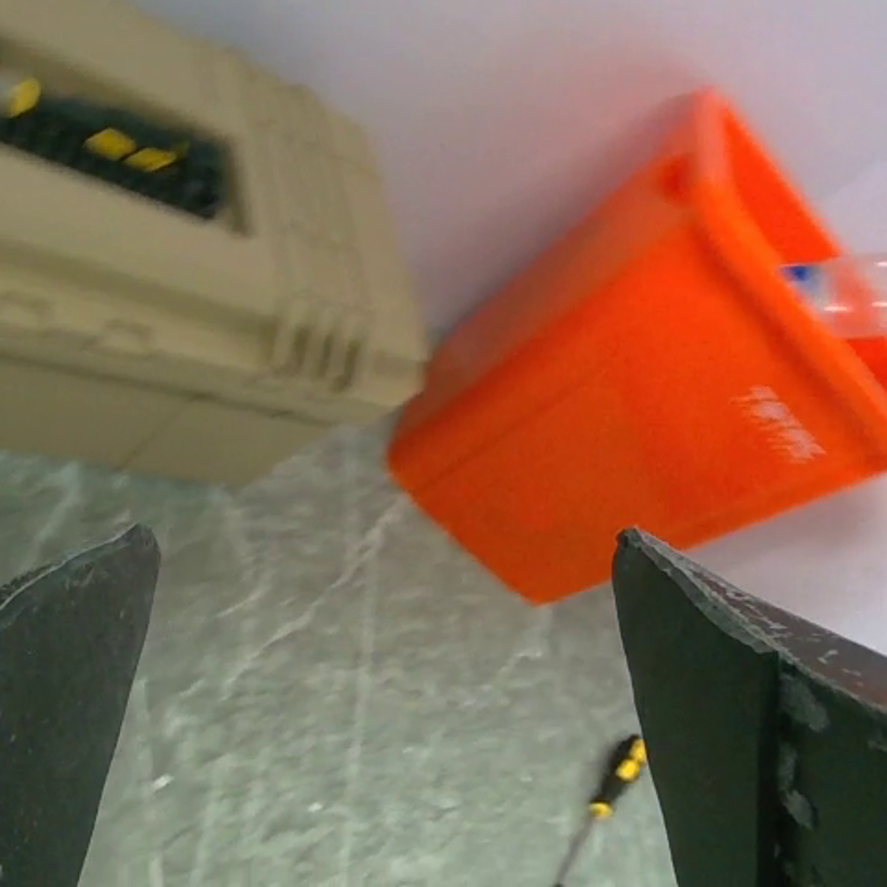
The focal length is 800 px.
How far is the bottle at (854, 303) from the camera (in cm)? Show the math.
True size ≈ 6.4 cm
Edge pixels: (850, 255), (858, 338)
Size in the image = sqrt((858 - 850)^2 + (338 - 255)^2) = 83 px
Distance from the camera = focal length * true size / size in the image = 800 * 6.4 / 83 = 61.7 cm
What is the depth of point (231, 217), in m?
0.43
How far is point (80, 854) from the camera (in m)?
0.11
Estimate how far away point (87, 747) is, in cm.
11.8
